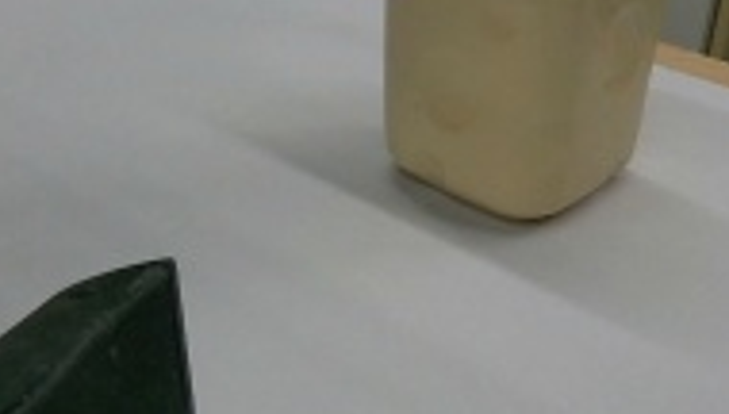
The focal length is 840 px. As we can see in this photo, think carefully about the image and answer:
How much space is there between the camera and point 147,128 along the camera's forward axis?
0.37 metres

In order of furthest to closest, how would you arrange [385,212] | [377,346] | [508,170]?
1. [385,212]
2. [508,170]
3. [377,346]

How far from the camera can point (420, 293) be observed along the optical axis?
267 mm

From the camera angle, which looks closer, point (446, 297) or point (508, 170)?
point (446, 297)

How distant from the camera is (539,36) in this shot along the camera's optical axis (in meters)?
0.26

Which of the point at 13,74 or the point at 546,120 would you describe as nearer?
the point at 546,120

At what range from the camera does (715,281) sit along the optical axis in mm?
270

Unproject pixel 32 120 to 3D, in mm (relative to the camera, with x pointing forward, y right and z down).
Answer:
(376, -137, -36)

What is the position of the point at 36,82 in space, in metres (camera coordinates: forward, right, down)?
(0.410, -0.147, -0.057)

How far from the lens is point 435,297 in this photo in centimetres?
26.5

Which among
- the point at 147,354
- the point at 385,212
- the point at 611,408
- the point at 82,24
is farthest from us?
the point at 82,24

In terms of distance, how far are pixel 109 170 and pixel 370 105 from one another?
0.390 ft

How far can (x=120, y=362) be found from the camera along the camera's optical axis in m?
0.08

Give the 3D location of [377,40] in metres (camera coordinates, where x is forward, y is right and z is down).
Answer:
(0.468, 0.009, -0.092)

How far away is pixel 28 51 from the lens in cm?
44.5

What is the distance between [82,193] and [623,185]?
20.6 centimetres

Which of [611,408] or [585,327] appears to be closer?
[611,408]

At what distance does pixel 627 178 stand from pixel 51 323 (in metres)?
0.29

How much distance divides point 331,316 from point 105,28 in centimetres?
27.9

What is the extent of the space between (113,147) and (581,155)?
0.19m

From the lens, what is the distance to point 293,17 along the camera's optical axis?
1.634ft

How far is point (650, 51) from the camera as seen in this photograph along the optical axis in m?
0.30

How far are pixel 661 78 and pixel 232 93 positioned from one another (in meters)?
0.22
